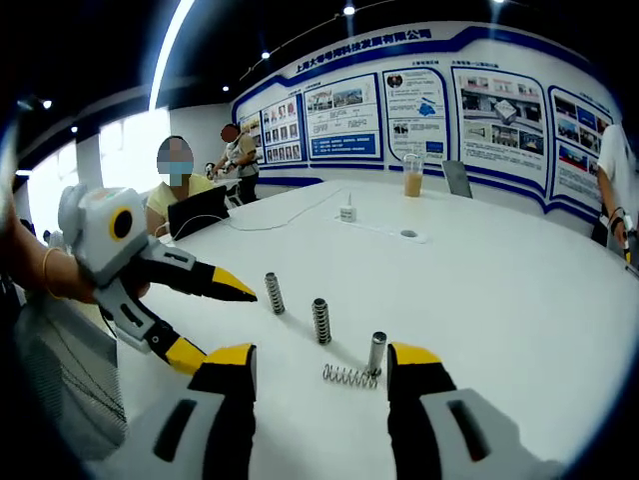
### In this picture, how far from the camera is the point at (457, 183)? Roughly is fine.
In camera coordinates, the point at (457, 183) has a depth of 955 millimeters.

### Find which of the point at (484, 209) and the point at (200, 186) lies farther from the camera.
Of the point at (484, 209) and the point at (200, 186), the more distant from the viewpoint is the point at (200, 186).

### The point at (242, 239) or the point at (216, 404): which one is nearer the camera?
Of the point at (242, 239) and the point at (216, 404), nearest the camera position is the point at (216, 404).

